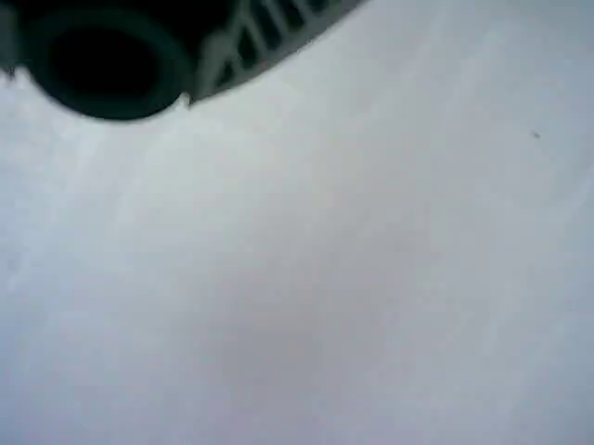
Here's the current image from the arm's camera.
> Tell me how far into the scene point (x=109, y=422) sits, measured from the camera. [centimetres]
26
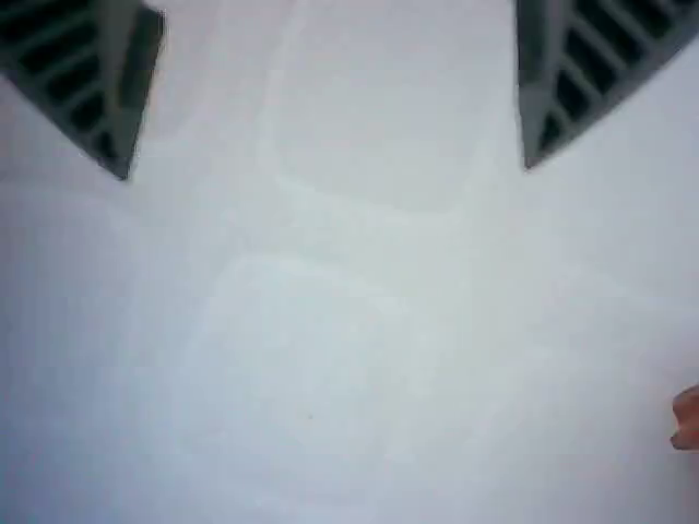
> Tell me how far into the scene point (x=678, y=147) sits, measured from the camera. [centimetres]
24
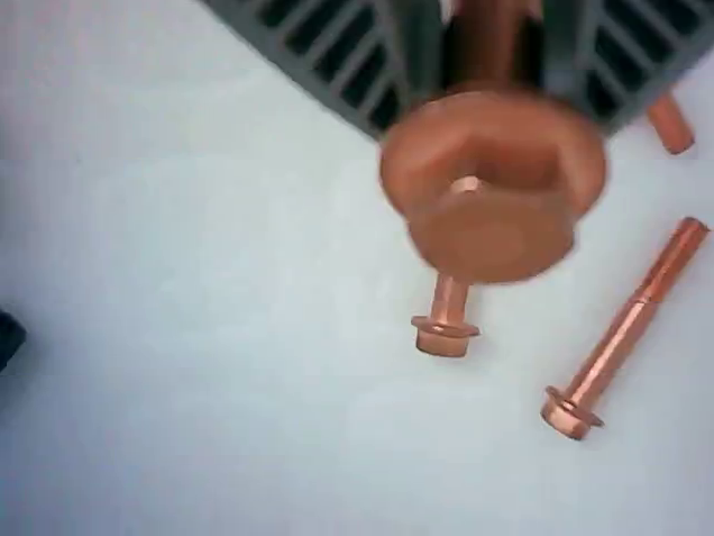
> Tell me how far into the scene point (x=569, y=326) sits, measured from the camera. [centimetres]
31
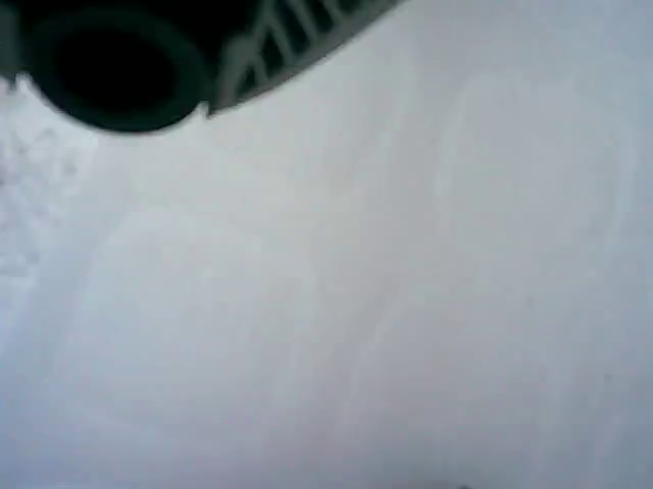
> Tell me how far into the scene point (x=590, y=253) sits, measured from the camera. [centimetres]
24
